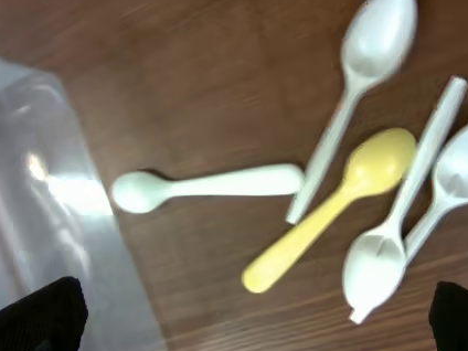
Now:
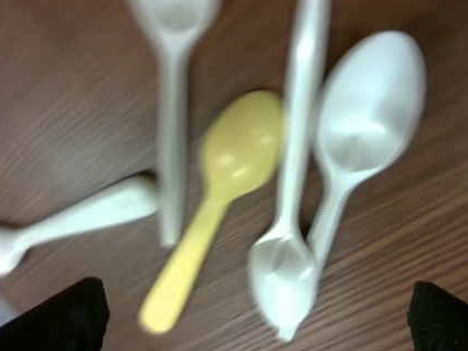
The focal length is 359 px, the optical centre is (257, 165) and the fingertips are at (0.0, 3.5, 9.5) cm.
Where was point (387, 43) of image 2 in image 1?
out of view
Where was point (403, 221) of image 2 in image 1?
out of view
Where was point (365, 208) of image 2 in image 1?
[451, 227]
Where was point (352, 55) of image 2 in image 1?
out of view
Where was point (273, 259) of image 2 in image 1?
[376, 250]
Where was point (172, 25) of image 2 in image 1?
[360, 72]
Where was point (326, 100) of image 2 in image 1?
[447, 149]
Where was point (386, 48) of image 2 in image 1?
out of view
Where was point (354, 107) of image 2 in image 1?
[466, 157]
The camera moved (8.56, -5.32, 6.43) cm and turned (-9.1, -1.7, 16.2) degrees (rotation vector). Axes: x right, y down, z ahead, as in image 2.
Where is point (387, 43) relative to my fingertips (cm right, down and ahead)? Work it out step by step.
Same point in image 1: out of view, so can't triangulate
Depth by eye ≈ 13.1 cm
Right of the camera = (x − centre x) × depth ÷ focal length = (387 − 257) × 13.1 ÷ 359 = 4.7 cm
Down from the camera = (y − centre y) × depth ÷ focal length = (43 − 165) × 13.1 ÷ 359 = -4.5 cm
From the fingertips = (right, down, depth) − fingertips = (4.7, -4.5, 13.1) − (0.0, 3.5, 9.5) = (4.7, -8.0, 3.6) cm
If I closed now, would that point be between the fingertips? no
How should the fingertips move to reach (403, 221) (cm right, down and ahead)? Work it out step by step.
Same point in image 1: out of view, so can't triangulate
Depth by eye ≈ 16.5 cm
Right of the camera = (x − centre x) × depth ÷ focal length = (403 − 257) × 16.5 ÷ 359 = 6.7 cm
Down from the camera = (y − centre y) × depth ÷ focal length = (221 − 165) × 16.5 ÷ 359 = 2.6 cm
From the fingertips = (right, down, depth) − fingertips = (6.7, 2.6, 16.5) − (0.0, 3.5, 9.5) = (6.7, -0.9, 7.0) cm
If I closed now, would that point be between the fingertips? no
